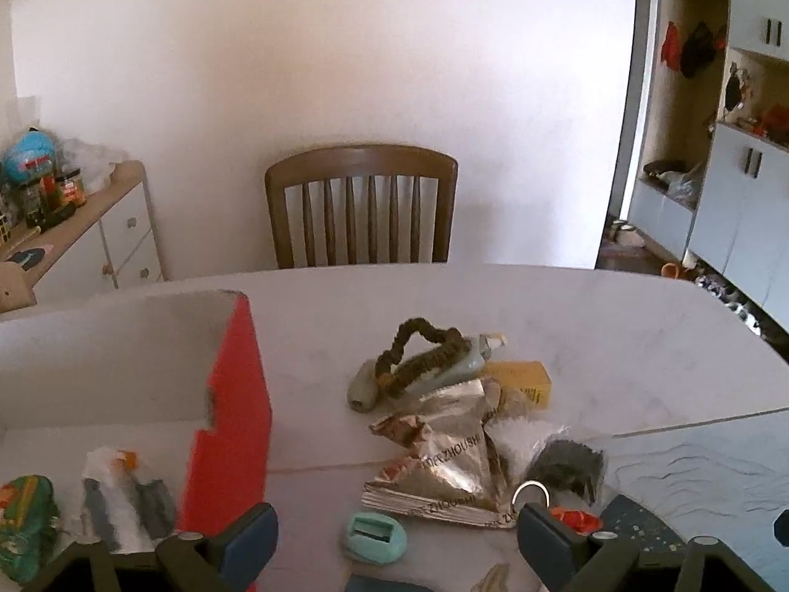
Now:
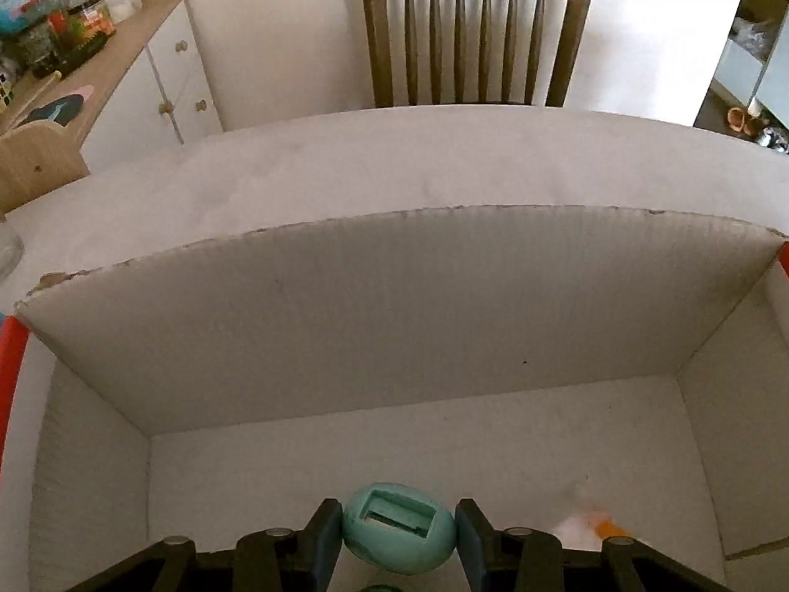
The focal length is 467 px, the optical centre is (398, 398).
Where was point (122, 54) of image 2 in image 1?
[81, 223]
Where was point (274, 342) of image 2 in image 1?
[42, 370]
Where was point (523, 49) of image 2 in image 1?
[405, 221]
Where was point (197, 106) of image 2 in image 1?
[140, 273]
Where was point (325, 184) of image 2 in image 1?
hidden
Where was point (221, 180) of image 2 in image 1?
hidden
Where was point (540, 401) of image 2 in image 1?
[171, 423]
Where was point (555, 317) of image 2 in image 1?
[143, 361]
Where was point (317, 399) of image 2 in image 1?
[68, 412]
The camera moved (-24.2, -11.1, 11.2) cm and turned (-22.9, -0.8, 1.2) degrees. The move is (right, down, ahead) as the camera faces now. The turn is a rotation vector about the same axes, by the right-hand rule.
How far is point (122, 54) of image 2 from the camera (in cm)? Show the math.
Match in image 1: (81, 223)
Lens distortion: too large to triangulate
Depth ≈ 39.9 cm
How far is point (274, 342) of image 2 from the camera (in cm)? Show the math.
Match in image 1: (42, 370)
Lens distortion: too large to triangulate
Depth ≈ 15.6 cm
